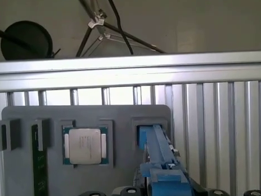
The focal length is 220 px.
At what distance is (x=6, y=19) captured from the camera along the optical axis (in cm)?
109.9

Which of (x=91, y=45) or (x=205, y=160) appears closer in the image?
(x=205, y=160)

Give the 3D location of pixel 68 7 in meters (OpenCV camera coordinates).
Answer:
(-0.292, -0.434, 1.092)

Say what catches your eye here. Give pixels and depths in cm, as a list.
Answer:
- green memory module (39, 167): 26.5 cm

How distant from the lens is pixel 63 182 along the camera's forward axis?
273mm

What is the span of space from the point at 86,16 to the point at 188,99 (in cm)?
93.7

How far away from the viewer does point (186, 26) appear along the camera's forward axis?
42.54 inches

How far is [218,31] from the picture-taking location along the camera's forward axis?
1.08m

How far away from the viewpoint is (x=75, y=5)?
1.09m

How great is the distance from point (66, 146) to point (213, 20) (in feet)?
3.42

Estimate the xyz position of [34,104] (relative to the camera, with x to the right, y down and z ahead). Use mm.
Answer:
(-121, 8, 285)

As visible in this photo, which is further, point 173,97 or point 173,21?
point 173,21

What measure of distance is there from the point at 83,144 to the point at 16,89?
11.1cm

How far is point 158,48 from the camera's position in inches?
41.74

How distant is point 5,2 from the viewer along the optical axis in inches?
43.46

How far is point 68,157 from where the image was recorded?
10.53 inches

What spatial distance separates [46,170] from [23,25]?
96.3 cm
